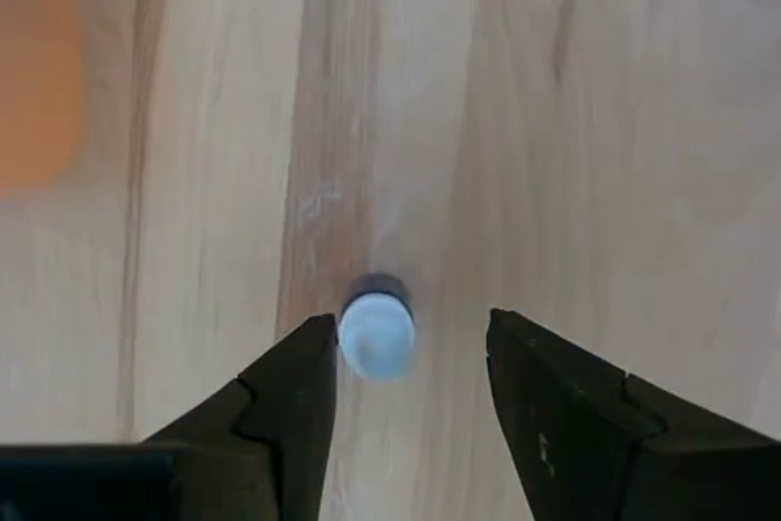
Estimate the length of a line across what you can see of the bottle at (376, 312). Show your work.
Actual size: about 3.0 cm
Opposite edges: (376, 274), (376, 380)
Size in pixels = 380 - 274 = 106 px
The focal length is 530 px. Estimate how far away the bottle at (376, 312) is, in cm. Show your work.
Distance from the camera = focal length * actual size / size in pixels = 530 * 3.0 / 106 = 15.0 cm
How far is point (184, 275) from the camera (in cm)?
15.5
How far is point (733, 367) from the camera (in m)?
0.151
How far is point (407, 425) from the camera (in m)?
0.157
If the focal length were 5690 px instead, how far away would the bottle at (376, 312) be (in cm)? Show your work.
Distance from the camera = focal length * actual size / size in pixels = 5690 * 3.0 / 106 = 161.0 cm
